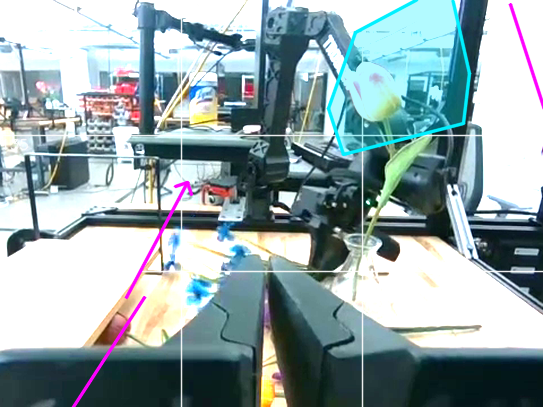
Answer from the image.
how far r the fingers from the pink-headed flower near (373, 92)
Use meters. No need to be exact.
0.42m
